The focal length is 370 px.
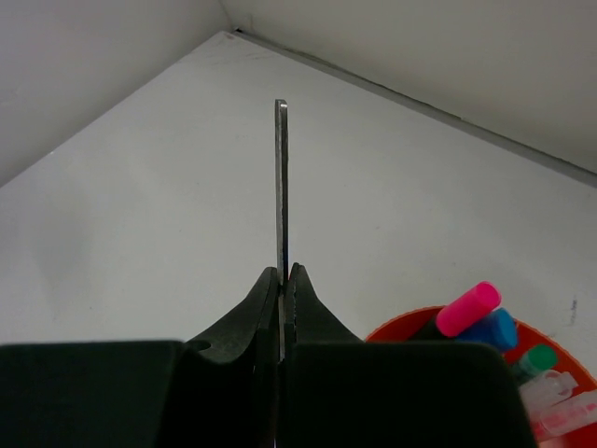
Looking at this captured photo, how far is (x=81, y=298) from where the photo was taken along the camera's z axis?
1.576ft

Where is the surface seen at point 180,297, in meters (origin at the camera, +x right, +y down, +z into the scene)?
(-0.140, 0.082, 0.429)

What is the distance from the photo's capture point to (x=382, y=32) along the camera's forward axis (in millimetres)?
472

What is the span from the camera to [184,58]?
80.0 centimetres

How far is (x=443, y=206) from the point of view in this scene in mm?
387

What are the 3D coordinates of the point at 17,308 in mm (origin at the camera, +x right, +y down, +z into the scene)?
(-396, 114, 509)

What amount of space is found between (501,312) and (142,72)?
84.8 centimetres

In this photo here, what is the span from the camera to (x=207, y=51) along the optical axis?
78.2cm

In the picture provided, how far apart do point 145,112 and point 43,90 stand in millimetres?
212

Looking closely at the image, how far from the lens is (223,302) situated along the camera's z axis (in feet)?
1.330

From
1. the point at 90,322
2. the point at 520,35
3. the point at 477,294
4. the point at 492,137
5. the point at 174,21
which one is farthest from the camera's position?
the point at 174,21

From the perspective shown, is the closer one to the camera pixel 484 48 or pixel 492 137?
pixel 484 48

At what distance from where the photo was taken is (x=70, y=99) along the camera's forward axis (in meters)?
0.753

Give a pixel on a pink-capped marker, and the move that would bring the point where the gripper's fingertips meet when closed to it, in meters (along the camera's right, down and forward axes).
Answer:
[469, 308], offset (0.100, 0.027, 0.056)

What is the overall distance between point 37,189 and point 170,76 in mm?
341

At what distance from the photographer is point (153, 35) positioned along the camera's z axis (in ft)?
2.569

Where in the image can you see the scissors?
(281, 187)

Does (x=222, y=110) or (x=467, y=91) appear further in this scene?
(x=222, y=110)

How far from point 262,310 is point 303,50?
0.662 meters
